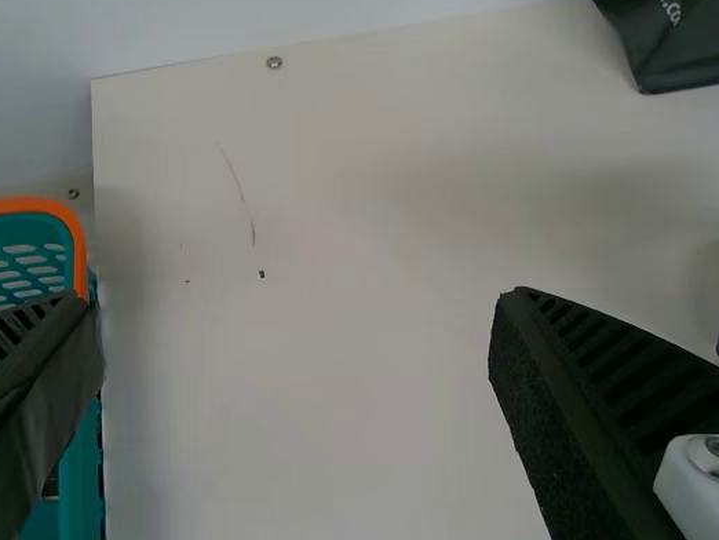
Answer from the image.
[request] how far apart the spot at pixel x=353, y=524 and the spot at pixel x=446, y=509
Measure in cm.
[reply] 6.2 cm
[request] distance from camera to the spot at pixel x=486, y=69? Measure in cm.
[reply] 48.6 cm
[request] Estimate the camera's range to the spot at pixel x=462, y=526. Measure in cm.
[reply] 35.3 cm
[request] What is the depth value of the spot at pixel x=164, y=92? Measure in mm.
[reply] 471 mm
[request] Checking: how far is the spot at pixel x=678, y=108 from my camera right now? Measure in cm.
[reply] 47.4 cm
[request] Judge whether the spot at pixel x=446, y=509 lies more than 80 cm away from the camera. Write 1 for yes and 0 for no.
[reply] 0
